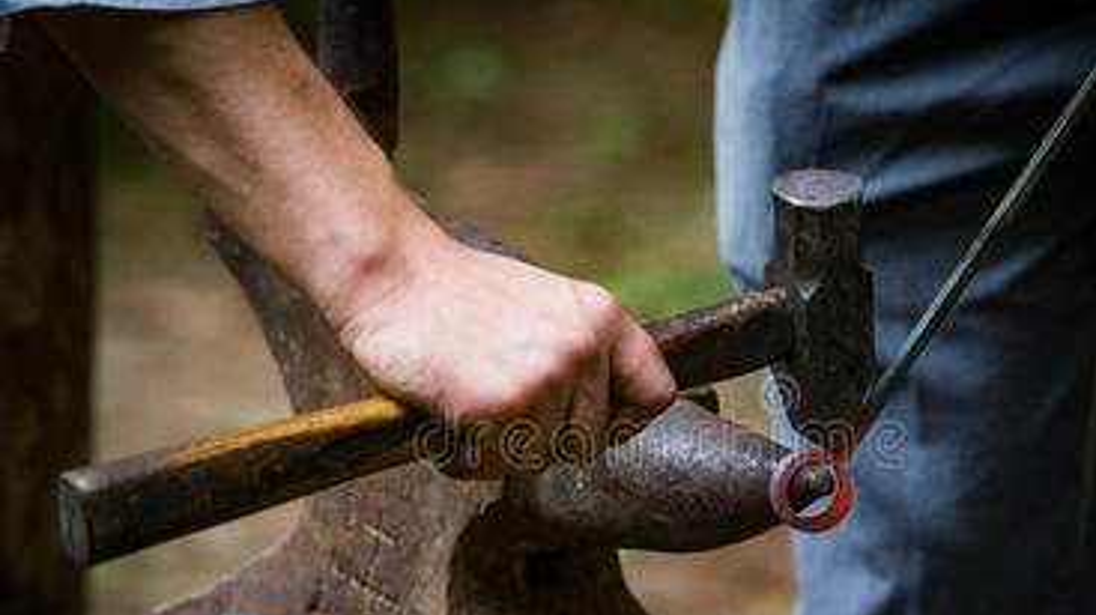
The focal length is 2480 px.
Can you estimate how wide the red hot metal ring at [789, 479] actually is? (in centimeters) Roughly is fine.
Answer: roughly 4 centimeters
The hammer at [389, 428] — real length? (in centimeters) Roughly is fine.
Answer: roughly 37 centimeters
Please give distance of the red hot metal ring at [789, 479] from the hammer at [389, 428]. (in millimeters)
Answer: roughly 175 millimeters
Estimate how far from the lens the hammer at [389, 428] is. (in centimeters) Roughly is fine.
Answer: roughly 100 centimeters
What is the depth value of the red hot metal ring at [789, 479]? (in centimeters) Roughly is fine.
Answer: roughly 106 centimeters
